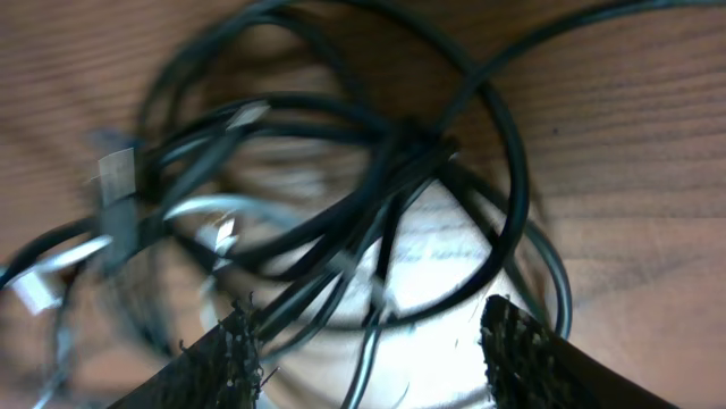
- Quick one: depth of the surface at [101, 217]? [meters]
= 0.145
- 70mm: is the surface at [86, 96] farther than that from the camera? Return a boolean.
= true
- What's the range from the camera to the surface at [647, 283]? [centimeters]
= 12.7
